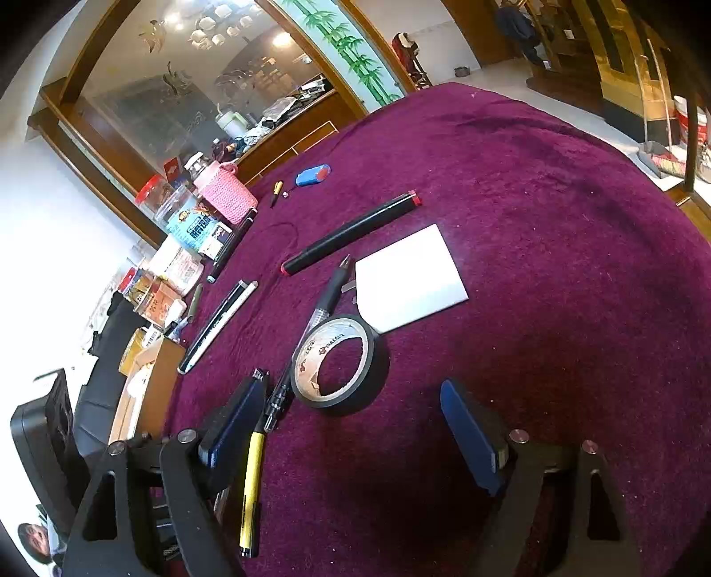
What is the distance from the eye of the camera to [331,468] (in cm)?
12.9

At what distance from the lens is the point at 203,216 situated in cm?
51.4

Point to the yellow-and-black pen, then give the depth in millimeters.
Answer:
[252, 484], 143 millimeters

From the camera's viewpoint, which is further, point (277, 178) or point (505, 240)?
point (277, 178)

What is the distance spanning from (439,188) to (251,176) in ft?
3.892

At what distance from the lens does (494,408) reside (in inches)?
4.01

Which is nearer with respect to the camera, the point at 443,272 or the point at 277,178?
the point at 443,272

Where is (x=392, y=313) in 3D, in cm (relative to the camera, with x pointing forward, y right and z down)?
(14.5, 2.2, 0.4)

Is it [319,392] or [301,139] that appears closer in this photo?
[319,392]

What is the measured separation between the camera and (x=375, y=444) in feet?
0.408

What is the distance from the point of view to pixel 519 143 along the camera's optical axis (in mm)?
186

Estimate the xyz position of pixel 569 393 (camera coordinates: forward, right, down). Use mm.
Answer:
(84, 92, 37)

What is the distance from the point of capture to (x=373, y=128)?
436mm

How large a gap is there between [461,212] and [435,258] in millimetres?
77

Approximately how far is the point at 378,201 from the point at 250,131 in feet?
3.750

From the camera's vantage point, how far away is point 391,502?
0.332ft

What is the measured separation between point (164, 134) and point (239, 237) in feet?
4.434

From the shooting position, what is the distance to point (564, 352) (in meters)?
0.094

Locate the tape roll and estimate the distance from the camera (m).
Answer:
(340, 361), 0.171 m
